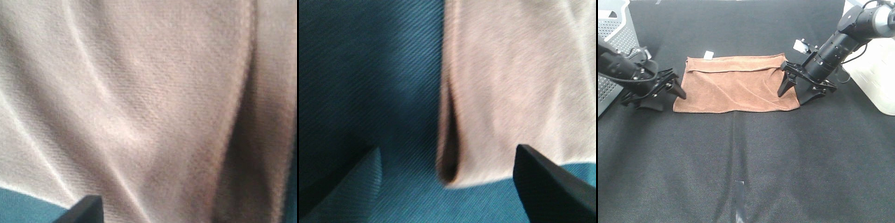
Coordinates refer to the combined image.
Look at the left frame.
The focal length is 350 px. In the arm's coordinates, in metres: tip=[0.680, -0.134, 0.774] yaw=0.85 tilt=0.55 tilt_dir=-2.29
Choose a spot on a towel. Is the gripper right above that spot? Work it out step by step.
Towel: at (134, 90)
Going straight down, the gripper lands at: (218, 198)
Error right in the picture ≈ -0.042 m
Error up in the picture ≈ 0.035 m
Picture right, in the arm's axes = (cos(yaw), sin(yaw)) = (cos(0.85), sin(0.85)) = (0.660, 0.751)
Picture up, in the arm's axes = (-sin(yaw), cos(yaw)) = (-0.751, 0.660)
Move = error right × picture right + error up × picture up = -0.042 × (0.660, 0.751) + 0.035 × (-0.751, 0.660) = (-0.054, -0.008) m
New position = tip + move = (0.680, -0.134) + (-0.054, -0.008) = (0.626, -0.142) m
Distance to move = √((-0.054)² + (-0.008)²) = 0.055 m
Lined up (within 0.02 m)? 0.055 ≥ 0.02, so no
